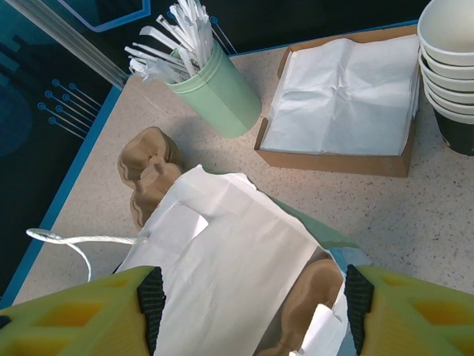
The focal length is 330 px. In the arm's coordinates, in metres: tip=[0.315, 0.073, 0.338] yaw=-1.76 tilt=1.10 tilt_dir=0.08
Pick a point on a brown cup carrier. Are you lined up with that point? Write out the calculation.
Brown cup carrier: pixel (318, 285)
Where the gripper would land if it went straight down: (401, 344)
Error right in the image ≈ -0.066 m
Error up in the image ≈ 0.058 m
Image right, in the arm's axes = (cos(yaw), sin(yaw)) = (cos(-1.76), sin(-1.76)) = (-0.188, -0.982)
Image up, in the arm's axes = (-sin(yaw), cos(yaw)) = (0.982, -0.188)
Move = error right · image right + error up · image up = -0.066 · (-0.188, -0.982) + 0.058 · (0.982, -0.188) = (0.069, 0.054) m
Target = tip + move = (0.315, 0.073) + (0.069, 0.054) = (0.384, 0.127) m
Distance to move = √(0.069² + 0.054²) = 0.088 m
Lined up (within 0.02 m)? 0.088 ≥ 0.02, so no
